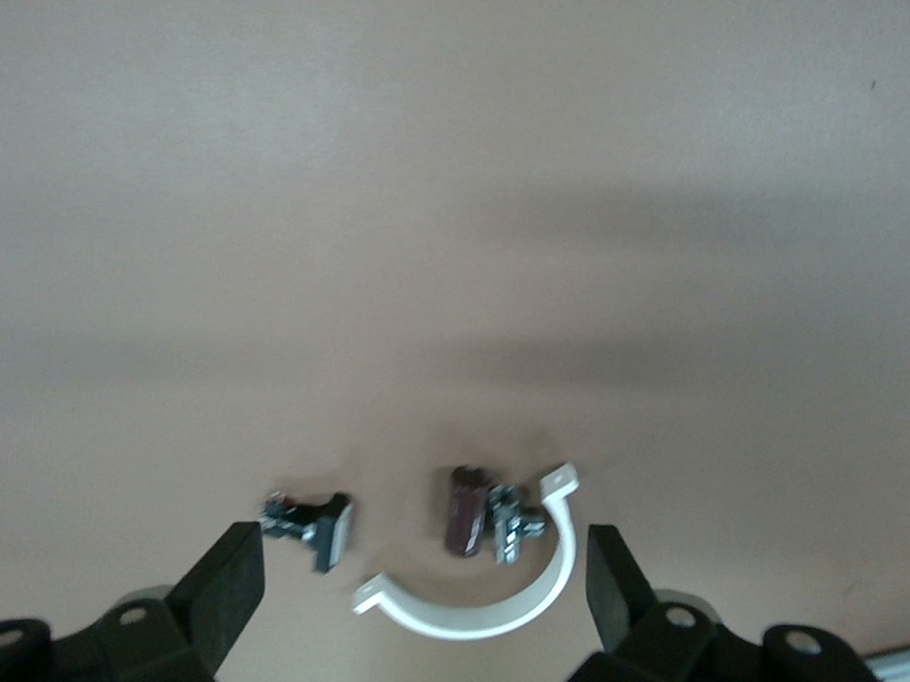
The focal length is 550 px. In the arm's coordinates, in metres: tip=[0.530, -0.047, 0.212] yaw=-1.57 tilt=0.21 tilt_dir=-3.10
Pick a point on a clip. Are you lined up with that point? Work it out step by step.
Clip: at (462, 509)
Spot straight below the gripper: (440, 344)
Offset right in the image ≈ 0.013 m
Offset up in the image ≈ -0.117 m
Image right, in the arm's axes = (cos(yaw), sin(yaw)) = (cos(-1.57), sin(-1.57)) = (0.001, -1.000)
Image up, in the arm's axes = (-sin(yaw), cos(yaw)) = (1.000, 0.001)
Move = offset right × image right + offset up × image up = 0.013 × (0.001, -1.000) + (-0.117) × (1.000, 0.001) = (-0.117, -0.013) m
Goal = tip + move = (0.530, -0.047) + (-0.117, -0.013) = (0.413, -0.060) m
Length of the move = √((-0.117)² + (-0.013)²) = 0.118 m
Lined up (within 0.02 m)? 0.118 ≥ 0.02, so no
